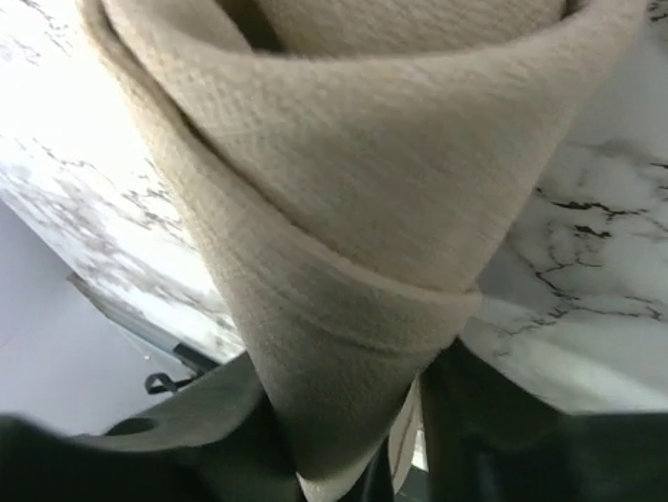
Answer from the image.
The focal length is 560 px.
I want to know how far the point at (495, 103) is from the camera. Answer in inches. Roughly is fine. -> About 2 inches
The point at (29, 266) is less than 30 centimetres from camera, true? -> No
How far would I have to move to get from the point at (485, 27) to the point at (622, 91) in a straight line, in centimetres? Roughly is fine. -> About 3 centimetres
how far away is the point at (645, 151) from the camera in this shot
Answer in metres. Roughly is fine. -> About 0.09 metres
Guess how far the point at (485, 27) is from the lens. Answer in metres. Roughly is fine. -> About 0.07 metres
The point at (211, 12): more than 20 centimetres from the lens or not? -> No
